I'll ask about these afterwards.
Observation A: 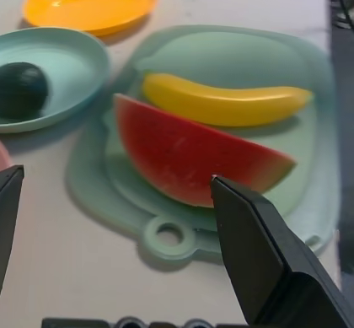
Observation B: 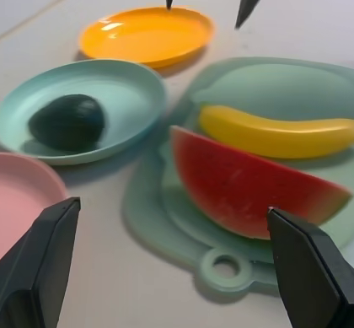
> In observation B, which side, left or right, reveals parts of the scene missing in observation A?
left
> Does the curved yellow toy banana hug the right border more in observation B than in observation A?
yes
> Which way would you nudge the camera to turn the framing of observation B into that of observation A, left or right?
right
